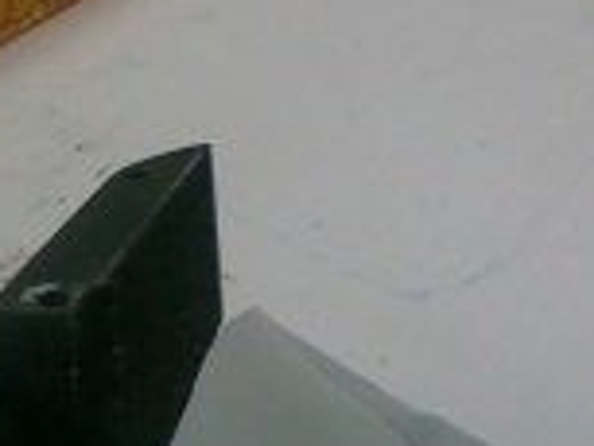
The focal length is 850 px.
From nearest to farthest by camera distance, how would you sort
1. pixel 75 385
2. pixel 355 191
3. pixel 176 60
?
pixel 75 385
pixel 355 191
pixel 176 60

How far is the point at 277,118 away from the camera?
39.6cm

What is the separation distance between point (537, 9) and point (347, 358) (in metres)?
0.221

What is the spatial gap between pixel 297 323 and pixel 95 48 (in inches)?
11.23

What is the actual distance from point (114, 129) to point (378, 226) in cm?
17.2

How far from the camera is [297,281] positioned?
0.310m

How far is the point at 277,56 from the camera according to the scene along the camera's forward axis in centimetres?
44.2

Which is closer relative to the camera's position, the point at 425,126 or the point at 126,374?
the point at 126,374

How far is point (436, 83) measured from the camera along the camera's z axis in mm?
379

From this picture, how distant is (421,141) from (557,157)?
0.194ft

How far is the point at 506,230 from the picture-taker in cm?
29.6

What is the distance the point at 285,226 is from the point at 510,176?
9.0cm

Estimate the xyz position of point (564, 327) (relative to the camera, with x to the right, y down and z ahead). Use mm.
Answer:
(83, 33, 257)

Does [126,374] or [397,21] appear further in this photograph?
[397,21]

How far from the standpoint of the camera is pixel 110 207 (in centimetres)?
9.0

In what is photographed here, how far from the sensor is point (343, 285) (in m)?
0.302

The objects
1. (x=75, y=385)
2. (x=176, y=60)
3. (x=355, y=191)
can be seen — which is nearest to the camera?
(x=75, y=385)

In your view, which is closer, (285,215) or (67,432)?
(67,432)

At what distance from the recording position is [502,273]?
282 millimetres

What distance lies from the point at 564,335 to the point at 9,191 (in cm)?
27.3

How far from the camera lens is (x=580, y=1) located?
1.302 ft

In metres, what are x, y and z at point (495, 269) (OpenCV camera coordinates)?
(0.068, 0.016, 0.284)

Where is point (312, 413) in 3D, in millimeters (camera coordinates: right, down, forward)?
(5, 52, 239)
